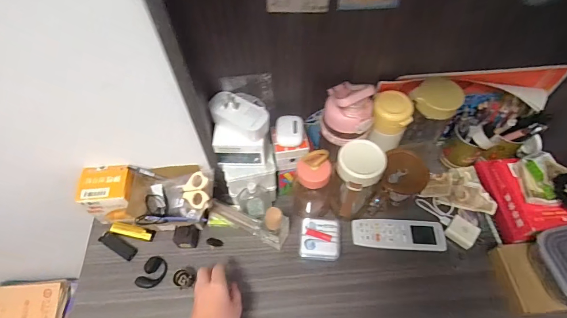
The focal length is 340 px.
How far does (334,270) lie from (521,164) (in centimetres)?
36.3

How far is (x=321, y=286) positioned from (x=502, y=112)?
43.7cm

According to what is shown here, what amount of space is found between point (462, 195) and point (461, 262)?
118mm

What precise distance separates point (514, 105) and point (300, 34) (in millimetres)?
418

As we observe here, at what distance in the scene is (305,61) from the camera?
498mm

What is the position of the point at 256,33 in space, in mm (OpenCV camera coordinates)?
(-36, -168, 452)

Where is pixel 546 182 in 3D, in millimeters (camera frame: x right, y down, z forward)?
(417, 37, 536)

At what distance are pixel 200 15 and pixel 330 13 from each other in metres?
0.164

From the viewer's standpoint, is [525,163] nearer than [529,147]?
Yes

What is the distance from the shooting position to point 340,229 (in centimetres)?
61.2

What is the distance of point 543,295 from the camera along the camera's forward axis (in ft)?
1.663

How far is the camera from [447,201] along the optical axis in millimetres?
628

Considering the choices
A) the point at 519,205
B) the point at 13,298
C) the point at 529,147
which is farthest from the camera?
the point at 13,298

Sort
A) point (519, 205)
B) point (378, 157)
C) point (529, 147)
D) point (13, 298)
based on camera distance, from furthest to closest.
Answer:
point (13, 298), point (529, 147), point (519, 205), point (378, 157)

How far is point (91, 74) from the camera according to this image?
1.117m

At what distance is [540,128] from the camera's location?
562 millimetres

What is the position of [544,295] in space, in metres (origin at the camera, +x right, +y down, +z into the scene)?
(0.391, 0.204, 0.506)

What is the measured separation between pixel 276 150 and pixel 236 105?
9.7cm

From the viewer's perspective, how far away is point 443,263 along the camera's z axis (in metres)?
0.591

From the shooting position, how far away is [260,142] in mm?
521

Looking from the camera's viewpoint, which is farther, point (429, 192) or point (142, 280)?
point (429, 192)

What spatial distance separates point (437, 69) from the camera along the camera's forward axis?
1.710 feet

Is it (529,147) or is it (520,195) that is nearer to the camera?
(520,195)
